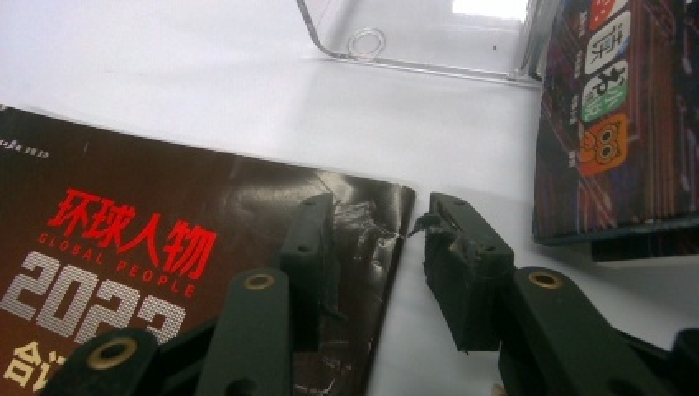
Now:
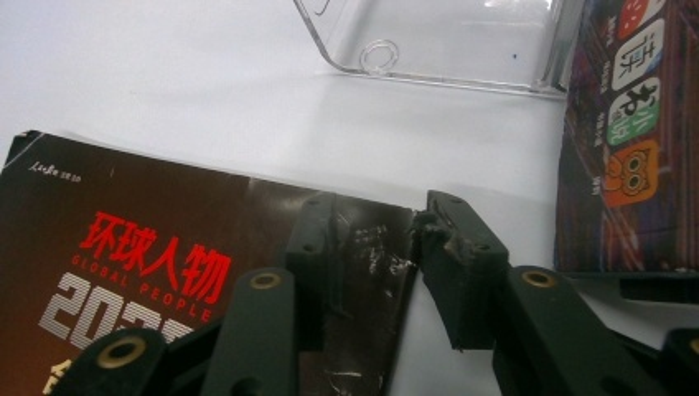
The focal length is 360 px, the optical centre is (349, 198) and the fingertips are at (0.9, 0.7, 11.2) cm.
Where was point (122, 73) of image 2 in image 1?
[97, 50]
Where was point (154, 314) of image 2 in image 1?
[132, 291]
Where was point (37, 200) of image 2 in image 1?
out of view
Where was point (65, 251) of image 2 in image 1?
[30, 229]
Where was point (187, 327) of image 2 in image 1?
[168, 303]
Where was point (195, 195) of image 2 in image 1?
[177, 172]
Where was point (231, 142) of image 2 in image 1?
[215, 122]
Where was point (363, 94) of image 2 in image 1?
[351, 79]
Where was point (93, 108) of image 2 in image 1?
[64, 84]
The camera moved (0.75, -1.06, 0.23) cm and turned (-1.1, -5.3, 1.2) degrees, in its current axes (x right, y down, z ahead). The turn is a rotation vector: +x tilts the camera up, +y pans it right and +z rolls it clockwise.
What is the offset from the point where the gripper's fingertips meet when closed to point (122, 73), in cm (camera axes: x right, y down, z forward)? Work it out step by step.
In image 1: (97, 50)
Lens distortion: small
Without the rotation = (97, 50) rotated by (1.1, 5.3, -1.2) degrees = (139, 55)
Parallax in y = 55 - 73 = -18 px
Pixels from centre = 55 - 198 = -143 px
Depth = (focal length * move down - pixels from centre * move ahead) / parallax = (360 * (-1.06) - (-143) * 0.23) / (-18) = (-381.6 - (-32.89)) / (-18) = -348.71 / (-18) = 19.4 cm
Right of the camera = (x - centre x) * depth / focal length = (122 - 349) * 19.4 / 360 = -12.2 cm
Down from the camera = (y - centre y) * depth / focal length = (73 - 198) * 19.4 / 360 = -6.7 cm
From the fingertips = (right, down, depth) - fingertips = (-12.2, -6.7, 19.4) - (0.9, 0.7, 11.2) = (-13.1, -7.4, 8.2) cm
Would the fingertips close on that exact spot? no
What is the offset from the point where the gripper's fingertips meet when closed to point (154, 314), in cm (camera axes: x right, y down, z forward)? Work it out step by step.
In image 1: (132, 291)
Lens distortion: small
Without the rotation = (132, 291) rotated by (1.1, 5.3, -1.2) degrees = (178, 283)
Parallax in y = 283 - 314 = -31 px
Pixels from centre = 283 - 198 = 85 px
Depth = (focal length * move down - pixels from centre * move ahead) / parallax = (360 * (-1.06) - 85 * 0.23) / (-31) = (-381.6 - 19.55) / (-31) = -401.15 / (-31) = 12.9 cm
Right of the camera = (x - centre x) * depth / focal length = (154 - 349) * 12.9 / 360 = -7.0 cm
Down from the camera = (y - centre y) * depth / focal length = (314 - 198) * 12.9 / 360 = 4.2 cm
From the fingertips = (right, down, depth) - fingertips = (-7.0, 4.2, 12.9) - (0.9, 0.7, 11.2) = (-7.9, 3.5, 1.7) cm
Would the fingertips close on that exact spot? no
